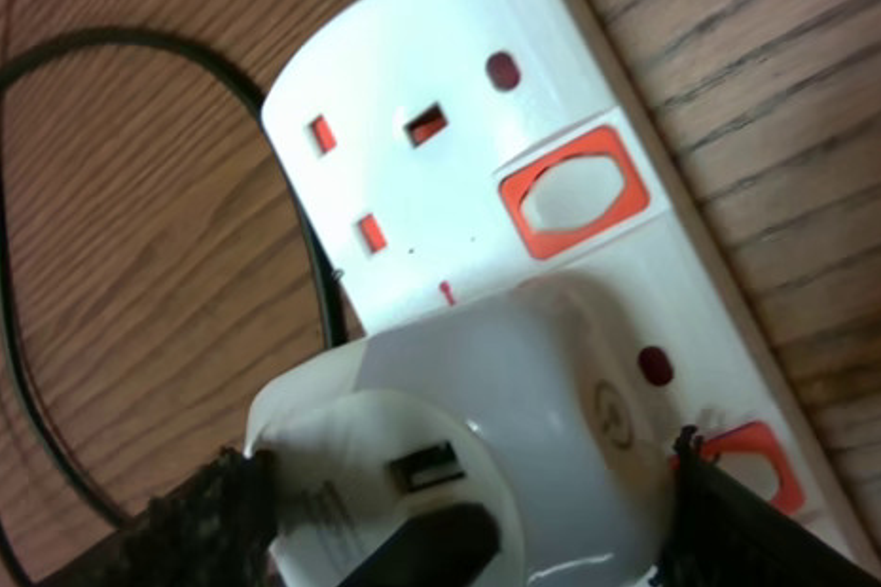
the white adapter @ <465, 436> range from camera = 78 millimetres.
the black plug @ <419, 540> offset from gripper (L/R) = 7 millimetres left.
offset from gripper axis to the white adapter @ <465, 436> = 1 millimetre left, 19 millimetres up.
